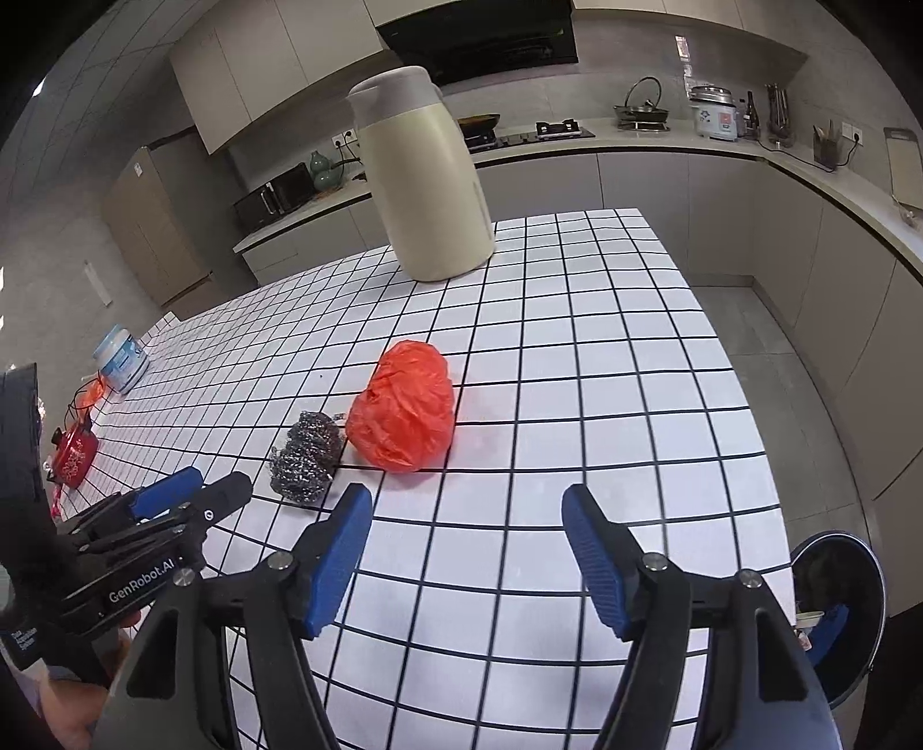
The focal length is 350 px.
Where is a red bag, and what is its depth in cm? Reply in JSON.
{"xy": [402, 420], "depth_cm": 21.7}
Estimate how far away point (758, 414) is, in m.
1.016
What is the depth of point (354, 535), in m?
0.098
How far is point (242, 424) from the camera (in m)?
0.340
